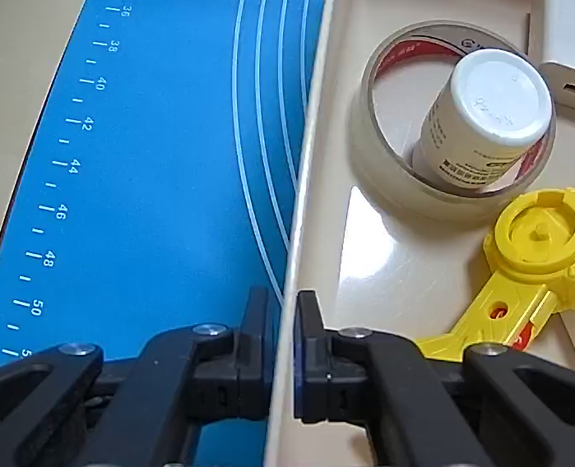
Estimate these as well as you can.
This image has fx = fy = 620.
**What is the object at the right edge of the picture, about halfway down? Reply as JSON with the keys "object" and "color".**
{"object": "plastic item with a round end and an arm", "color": "yellow"}

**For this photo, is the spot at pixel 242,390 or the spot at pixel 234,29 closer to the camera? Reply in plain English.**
Weighing the spot at pixel 242,390 against the spot at pixel 234,29 for camera distance, the nearer is the spot at pixel 242,390.

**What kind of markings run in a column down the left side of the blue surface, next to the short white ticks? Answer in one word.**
Numbers

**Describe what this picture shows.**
A black two-fingered gripper is over the edge of a cream tray holding a roll of tape, a small white bottle and a yellow plastic item, with a blue mat on the left.

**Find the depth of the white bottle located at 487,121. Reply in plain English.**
Relative to the camera, the white bottle located at 487,121 sits at a depth of 7.5 in.

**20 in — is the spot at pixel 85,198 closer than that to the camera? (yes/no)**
yes

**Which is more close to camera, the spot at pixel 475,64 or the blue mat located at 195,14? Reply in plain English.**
From the camera's viewpoint, the closer of the spot at pixel 475,64 and the blue mat located at 195,14 is the spot at pixel 475,64.

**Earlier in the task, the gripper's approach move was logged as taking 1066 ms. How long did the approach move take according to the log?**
The approach move took 1066 ms.

